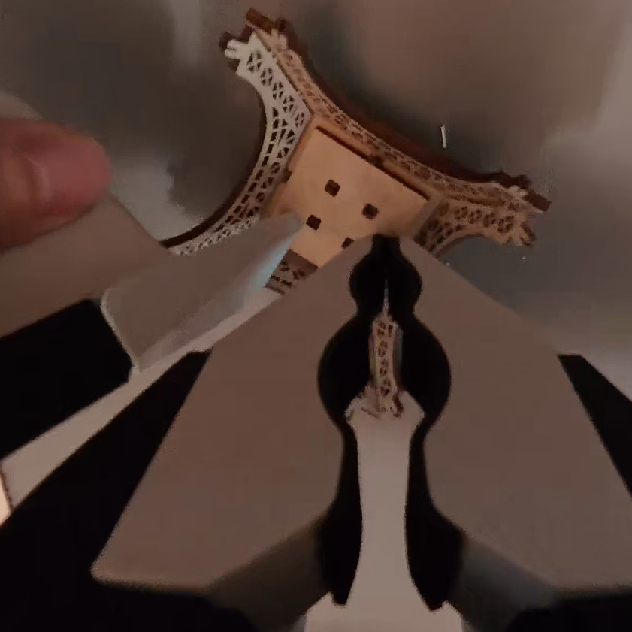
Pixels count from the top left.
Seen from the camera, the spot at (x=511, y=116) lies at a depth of 5.5 inches.
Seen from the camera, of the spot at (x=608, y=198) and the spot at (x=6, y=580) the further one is the spot at (x=608, y=198).
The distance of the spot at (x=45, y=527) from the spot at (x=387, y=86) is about 4.6 inches.
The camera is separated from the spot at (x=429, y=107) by 5.6 inches.
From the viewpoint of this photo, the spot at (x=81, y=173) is 4.3 inches away.
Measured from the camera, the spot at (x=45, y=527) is 2.9 inches away.
